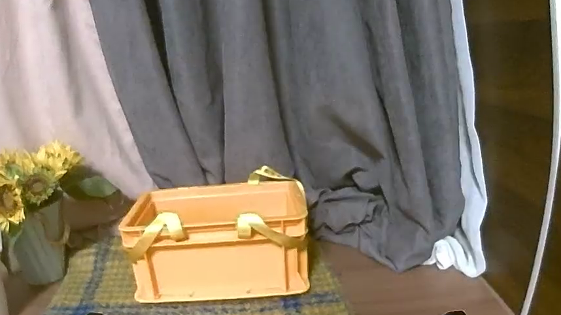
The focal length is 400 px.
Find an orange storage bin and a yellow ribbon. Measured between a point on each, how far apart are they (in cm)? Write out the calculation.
Orange storage bin: pixel (237, 240), depth ≈ 59.8 cm
Yellow ribbon: pixel (168, 222), depth ≈ 58.2 cm
Gap in the image plane ≈ 10.4 cm
Depth gap = 59.8 - 58.2 = 1.6 cm
Distance = sqrt(gap in the image plane^2 + depth gap^2) = sqrt(10.4^2 + 1.6^2) = 10.5 cm
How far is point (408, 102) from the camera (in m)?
0.603
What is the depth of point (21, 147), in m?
0.744
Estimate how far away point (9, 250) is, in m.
0.589
